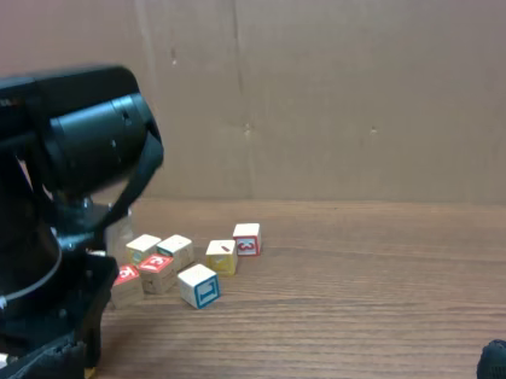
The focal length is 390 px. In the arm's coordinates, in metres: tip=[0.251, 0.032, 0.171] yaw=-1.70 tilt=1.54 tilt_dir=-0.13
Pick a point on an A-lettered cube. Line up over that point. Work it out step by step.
A-lettered cube: at (197, 278)
Where the gripper would land: below the image
Offset right in the image ≈ -0.104 m
Offset up in the image ≈ 0.258 m
Image right, in the arm's axes = (cos(yaw), sin(yaw)) = (cos(-1.70), sin(-1.70)) = (-0.129, -0.992)
Image up, in the arm's axes = (-sin(yaw), cos(yaw)) = (0.992, -0.129)
Move = offset right × image right + offset up × image up = -0.104 × (-0.129, -0.992) + 0.258 × (0.992, -0.129) = (0.269, 0.070) m
Goal = tip + move = (0.251, 0.032) + (0.269, 0.070) = (0.520, 0.102) m
Length of the move = √(0.269² + 0.070²) = 0.278 m
Lined up to begin with (within 0.02 m)? 0.278 ≥ 0.02, so no
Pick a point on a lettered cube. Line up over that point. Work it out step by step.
Lettered cube: at (128, 295)
Where the gripper would land: below the image
Offset right in the image ≈ -0.180 m
Offset up in the image ≈ 0.260 m
Image right, in the arm's axes = (cos(yaw), sin(yaw)) = (cos(-1.70), sin(-1.70)) = (-0.129, -0.992)
Image up, in the arm's axes = (-sin(yaw), cos(yaw)) = (0.992, -0.129)
Move = offset right × image right + offset up × image up = -0.180 × (-0.129, -0.992) + 0.260 × (0.992, -0.129) = (0.281, 0.145) m
Goal = tip + move = (0.251, 0.032) + (0.281, 0.145) = (0.532, 0.177) m
Length of the move = √(0.281² + 0.145²) = 0.316 m
Lined up to begin with (within 0.02 m)? 0.316 ≥ 0.02, so no
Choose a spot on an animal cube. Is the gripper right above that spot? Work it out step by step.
Animal cube: at (157, 267)
Where the gripper would land: below the image
Offset right in the image ≈ -0.154 m
Offset up in the image ≈ 0.286 m
Image right, in the arm's axes = (cos(yaw), sin(yaw)) = (cos(-1.70), sin(-1.70)) = (-0.129, -0.992)
Image up, in the arm's axes = (-sin(yaw), cos(yaw)) = (0.992, -0.129)
Move = offset right × image right + offset up × image up = -0.154 × (-0.129, -0.992) + 0.286 × (0.992, -0.129) = (0.304, 0.116) m
Goal = tip + move = (0.251, 0.032) + (0.304, 0.116) = (0.555, 0.148) m
Length of the move = √(0.304² + 0.116²) = 0.325 m
Lined up (within 0.02 m)? 0.325 ≥ 0.02, so no
